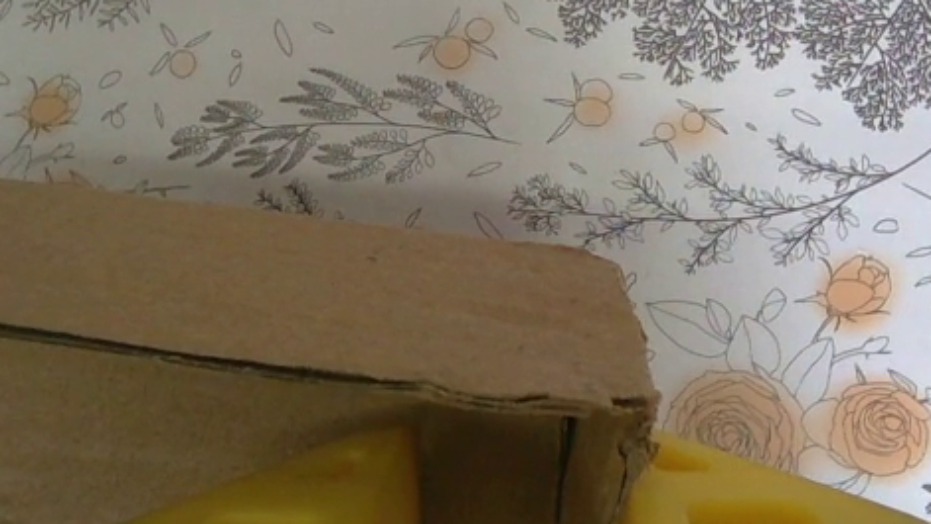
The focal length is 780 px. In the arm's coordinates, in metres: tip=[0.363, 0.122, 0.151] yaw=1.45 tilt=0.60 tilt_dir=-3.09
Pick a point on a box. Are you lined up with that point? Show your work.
Box: at (44, 388)
Where the gripper would land if lowered vertically: (501, 465)
Gap right in the picture ≈ -0.050 m
Gap up in the picture ≈ 0.011 m
Picture right, in the arm's axes = (cos(yaw), sin(yaw)) = (cos(1.45), sin(1.45)) = (0.121, 0.993)
Picture up, in the arm's axes = (-sin(yaw), cos(yaw)) = (-0.993, 0.121)
Move = gap right × picture right + gap up × picture up = -0.050 × (0.121, 0.993) + 0.011 × (-0.993, 0.121) = (-0.017, -0.048) m
Goal = tip + move = (0.363, 0.122) + (-0.017, -0.048) = (0.346, 0.074) m
Distance to move = √((-0.017)² + (-0.048)²) = 0.051 m
Lined up (within 0.02 m)? 0.051 ≥ 0.02, so no
